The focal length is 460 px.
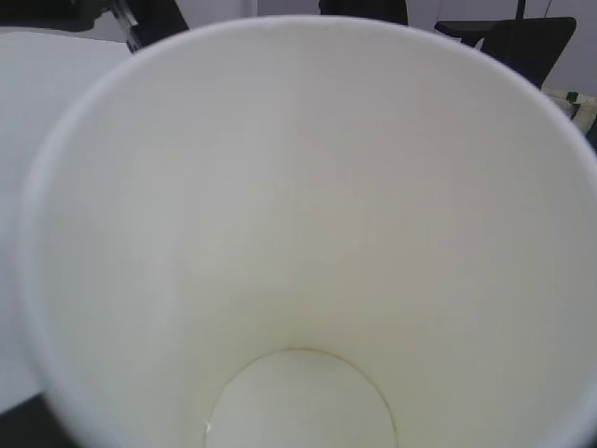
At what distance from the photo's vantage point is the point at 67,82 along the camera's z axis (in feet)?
1.662

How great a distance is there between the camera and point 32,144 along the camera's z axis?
405mm

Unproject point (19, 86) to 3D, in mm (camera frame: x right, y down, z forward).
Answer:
(-295, -130, 488)

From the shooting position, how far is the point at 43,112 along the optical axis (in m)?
0.449

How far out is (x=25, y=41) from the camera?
0.588 meters

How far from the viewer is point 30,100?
18.38 inches

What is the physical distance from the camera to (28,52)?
1.846 ft

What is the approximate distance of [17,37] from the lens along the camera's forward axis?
59.6 centimetres

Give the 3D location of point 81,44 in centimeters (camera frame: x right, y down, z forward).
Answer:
(-28.1, -21.4, 60.0)

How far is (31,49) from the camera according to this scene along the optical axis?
568mm

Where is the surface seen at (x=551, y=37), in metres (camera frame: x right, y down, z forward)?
(0.585, -0.396, 1.071)

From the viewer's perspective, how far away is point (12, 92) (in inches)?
18.72
